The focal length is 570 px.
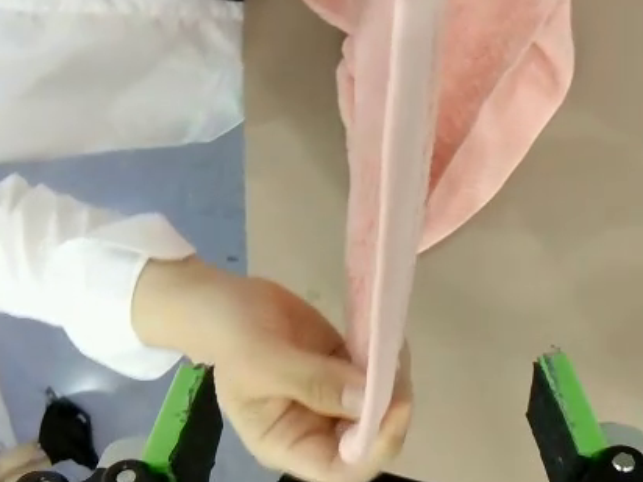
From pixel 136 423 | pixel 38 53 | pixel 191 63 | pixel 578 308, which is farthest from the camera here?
pixel 136 423

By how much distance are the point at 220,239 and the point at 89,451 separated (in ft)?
5.421

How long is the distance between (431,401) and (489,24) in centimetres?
46.1

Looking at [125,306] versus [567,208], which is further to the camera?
[567,208]

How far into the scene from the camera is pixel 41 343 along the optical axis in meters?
2.778

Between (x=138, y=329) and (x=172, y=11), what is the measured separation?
0.385 m

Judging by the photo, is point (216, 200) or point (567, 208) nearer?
point (567, 208)

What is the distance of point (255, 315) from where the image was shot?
0.313m

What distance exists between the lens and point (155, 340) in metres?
0.352

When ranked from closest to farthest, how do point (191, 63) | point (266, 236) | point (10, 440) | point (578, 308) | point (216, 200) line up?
point (578, 308), point (191, 63), point (266, 236), point (216, 200), point (10, 440)

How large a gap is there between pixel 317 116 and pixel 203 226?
1.369 metres

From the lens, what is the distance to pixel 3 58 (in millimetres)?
440

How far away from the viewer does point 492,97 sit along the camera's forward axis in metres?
0.548

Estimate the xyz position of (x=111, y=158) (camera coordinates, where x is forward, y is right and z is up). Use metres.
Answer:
(2.103, -0.826, 0.314)

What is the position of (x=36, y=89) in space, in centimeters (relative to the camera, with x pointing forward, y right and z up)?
(48.7, -27.8, 14.1)

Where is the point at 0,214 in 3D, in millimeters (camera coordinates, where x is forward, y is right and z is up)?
(428, -273, 19)

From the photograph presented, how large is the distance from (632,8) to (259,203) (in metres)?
0.503

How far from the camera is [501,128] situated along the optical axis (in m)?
0.565

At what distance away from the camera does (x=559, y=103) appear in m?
0.528

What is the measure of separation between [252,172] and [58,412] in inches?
103.65

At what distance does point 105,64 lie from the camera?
1.790 ft

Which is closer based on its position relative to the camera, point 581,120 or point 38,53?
point 38,53

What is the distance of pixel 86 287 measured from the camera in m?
0.362
